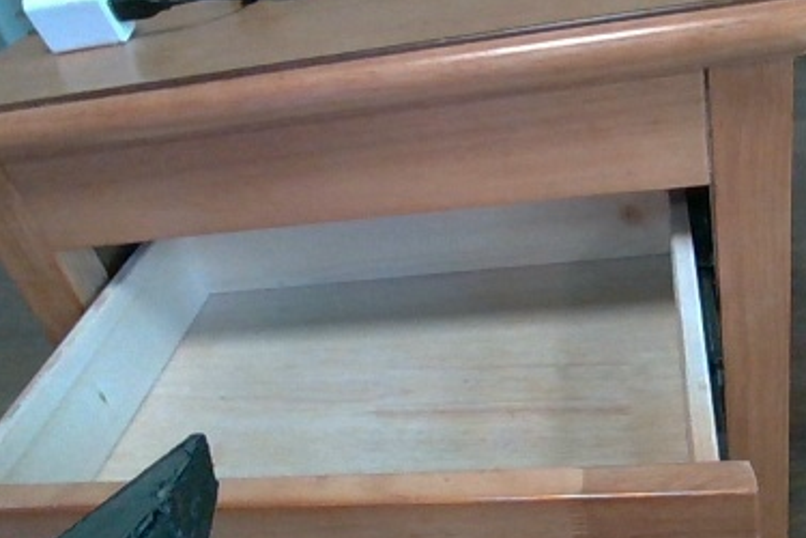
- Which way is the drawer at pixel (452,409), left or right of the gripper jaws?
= left
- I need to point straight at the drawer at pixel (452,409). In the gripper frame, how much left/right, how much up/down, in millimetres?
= 25 left / 246 down
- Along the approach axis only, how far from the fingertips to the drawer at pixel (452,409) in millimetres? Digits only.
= 305
